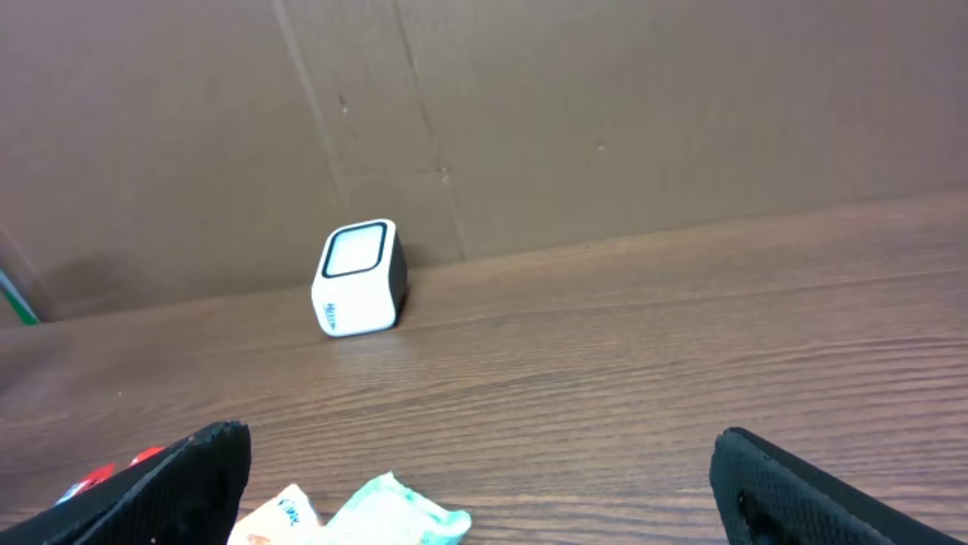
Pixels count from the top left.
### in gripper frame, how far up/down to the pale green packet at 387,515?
Down: 17.4 cm.

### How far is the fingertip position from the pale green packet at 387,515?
22.1 cm.

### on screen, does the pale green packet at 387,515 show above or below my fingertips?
Below.

